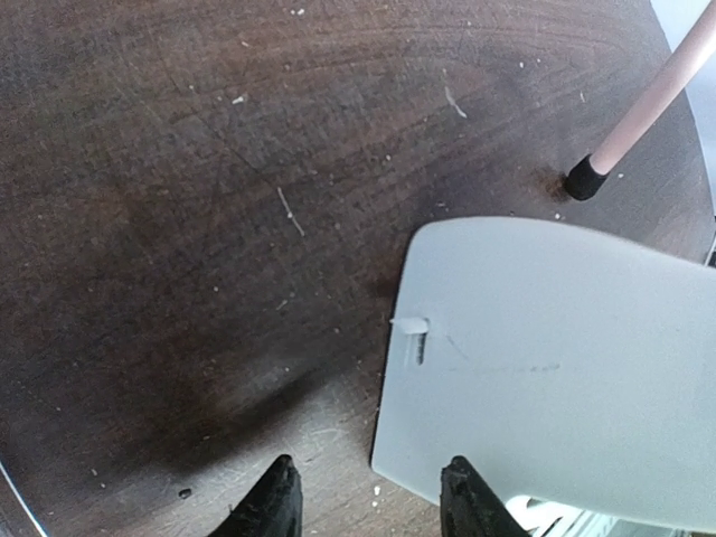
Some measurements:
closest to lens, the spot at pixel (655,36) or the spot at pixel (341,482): the spot at pixel (341,482)
